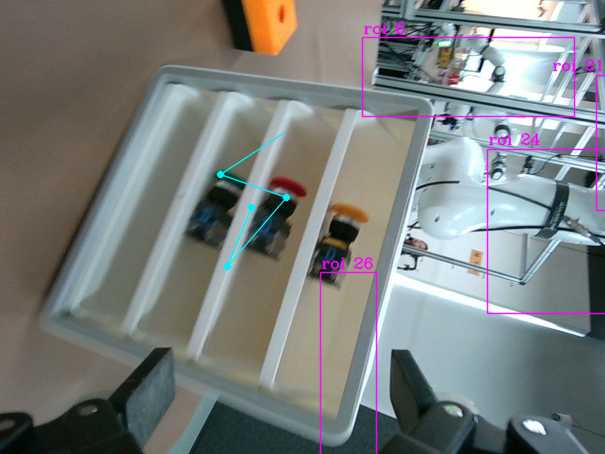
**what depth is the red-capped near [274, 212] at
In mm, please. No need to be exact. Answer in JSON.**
{"estimate_mm": 365}

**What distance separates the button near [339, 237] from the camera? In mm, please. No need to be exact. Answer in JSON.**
{"estimate_mm": 352}

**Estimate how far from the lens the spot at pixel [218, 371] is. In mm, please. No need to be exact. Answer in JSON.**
{"estimate_mm": 290}

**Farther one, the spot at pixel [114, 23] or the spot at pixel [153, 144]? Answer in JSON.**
{"estimate": "spot at pixel [153, 144]"}

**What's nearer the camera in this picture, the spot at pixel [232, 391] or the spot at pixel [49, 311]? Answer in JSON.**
{"estimate": "spot at pixel [232, 391]"}

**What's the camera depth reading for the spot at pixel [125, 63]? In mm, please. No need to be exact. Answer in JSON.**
{"estimate_mm": 352}

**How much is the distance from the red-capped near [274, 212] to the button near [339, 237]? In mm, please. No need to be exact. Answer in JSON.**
{"estimate_mm": 69}

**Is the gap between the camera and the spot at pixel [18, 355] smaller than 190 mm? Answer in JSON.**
{"estimate": false}

